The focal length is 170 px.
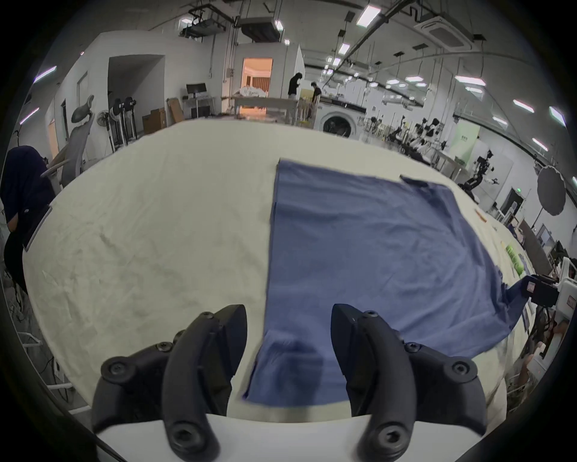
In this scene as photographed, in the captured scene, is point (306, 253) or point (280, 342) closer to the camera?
point (280, 342)

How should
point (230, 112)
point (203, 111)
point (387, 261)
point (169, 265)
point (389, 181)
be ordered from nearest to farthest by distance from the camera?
point (169, 265)
point (387, 261)
point (389, 181)
point (203, 111)
point (230, 112)

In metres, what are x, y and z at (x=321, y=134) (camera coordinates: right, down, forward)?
(0.162, -0.486, 0.762)

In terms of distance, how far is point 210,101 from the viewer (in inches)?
176.58

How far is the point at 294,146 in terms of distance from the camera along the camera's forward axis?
51.6 centimetres

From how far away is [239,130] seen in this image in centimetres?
62.5

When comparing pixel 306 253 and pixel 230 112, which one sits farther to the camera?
pixel 230 112

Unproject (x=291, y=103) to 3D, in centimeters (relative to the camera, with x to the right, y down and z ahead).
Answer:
(2.7, -146.6, 159.2)

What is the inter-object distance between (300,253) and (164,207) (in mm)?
215

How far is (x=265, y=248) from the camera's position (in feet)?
0.642

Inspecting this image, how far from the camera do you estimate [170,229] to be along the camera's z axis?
0.619 feet

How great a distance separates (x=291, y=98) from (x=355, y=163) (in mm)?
5352

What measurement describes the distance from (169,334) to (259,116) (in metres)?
6.646

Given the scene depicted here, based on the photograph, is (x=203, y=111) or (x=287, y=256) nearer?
(x=287, y=256)

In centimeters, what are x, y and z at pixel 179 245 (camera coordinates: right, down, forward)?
(-12.9, 1.7, 17.5)

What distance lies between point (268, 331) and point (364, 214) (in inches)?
9.34

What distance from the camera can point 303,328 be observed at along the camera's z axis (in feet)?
0.445

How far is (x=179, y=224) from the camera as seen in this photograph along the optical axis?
0.649 ft

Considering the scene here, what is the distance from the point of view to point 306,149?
51.0 cm

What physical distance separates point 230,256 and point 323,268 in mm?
105

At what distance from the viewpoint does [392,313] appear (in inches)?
6.17

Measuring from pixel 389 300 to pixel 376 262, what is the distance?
55 millimetres

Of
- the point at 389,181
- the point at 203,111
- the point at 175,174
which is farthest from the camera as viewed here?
the point at 203,111
